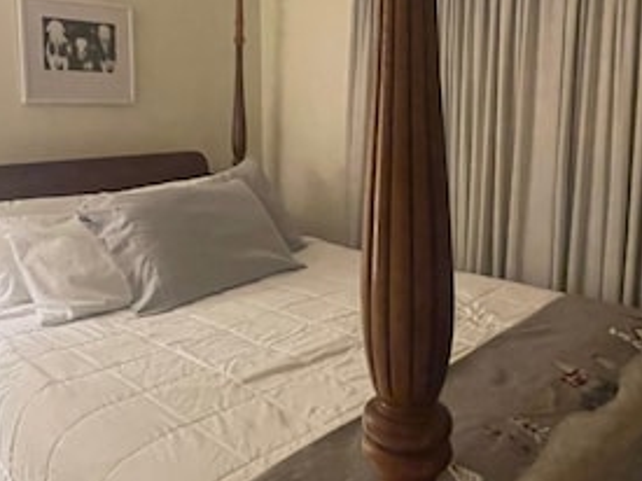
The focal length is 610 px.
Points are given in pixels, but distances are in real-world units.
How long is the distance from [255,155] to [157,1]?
978 mm

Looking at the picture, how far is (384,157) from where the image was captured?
1.85ft

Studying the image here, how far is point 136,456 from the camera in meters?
1.10

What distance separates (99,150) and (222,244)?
0.94 metres

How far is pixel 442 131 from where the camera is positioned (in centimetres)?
56

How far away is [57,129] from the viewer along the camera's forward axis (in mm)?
2519

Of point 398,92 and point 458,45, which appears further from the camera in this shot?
point 458,45

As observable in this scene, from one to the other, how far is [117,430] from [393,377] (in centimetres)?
77

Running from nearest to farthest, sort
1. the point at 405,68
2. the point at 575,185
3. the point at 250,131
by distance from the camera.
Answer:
the point at 405,68 → the point at 575,185 → the point at 250,131

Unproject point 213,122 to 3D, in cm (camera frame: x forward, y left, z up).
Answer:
(309, 56, 62)

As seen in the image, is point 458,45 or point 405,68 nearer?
point 405,68

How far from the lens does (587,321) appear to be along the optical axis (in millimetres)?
1702

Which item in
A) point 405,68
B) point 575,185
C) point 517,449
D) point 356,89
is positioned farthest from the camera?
point 356,89

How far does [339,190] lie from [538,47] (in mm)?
1190

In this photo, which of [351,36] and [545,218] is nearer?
[545,218]

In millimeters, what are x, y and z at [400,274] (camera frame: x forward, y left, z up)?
(573, -72, -29)

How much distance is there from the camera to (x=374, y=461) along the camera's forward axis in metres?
0.62

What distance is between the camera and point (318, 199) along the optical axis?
3.21 meters

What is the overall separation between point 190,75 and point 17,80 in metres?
0.84

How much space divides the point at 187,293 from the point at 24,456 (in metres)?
0.78

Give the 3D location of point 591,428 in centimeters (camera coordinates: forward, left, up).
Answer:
(125, -53, -36)

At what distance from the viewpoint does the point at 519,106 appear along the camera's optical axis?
7.57 feet

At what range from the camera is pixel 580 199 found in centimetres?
221
